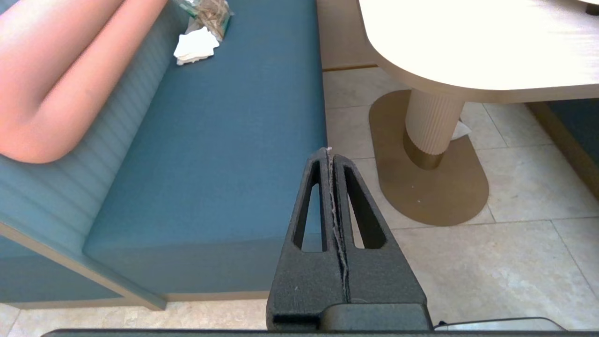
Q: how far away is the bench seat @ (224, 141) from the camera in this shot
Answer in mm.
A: 727 mm
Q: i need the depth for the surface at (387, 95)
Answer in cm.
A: 148.4 cm
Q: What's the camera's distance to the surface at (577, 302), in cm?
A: 86.5 cm
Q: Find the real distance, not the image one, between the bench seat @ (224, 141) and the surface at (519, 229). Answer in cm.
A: 99.5 cm
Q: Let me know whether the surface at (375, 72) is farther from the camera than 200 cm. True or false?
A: False
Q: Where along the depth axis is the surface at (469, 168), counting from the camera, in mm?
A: 1177 mm
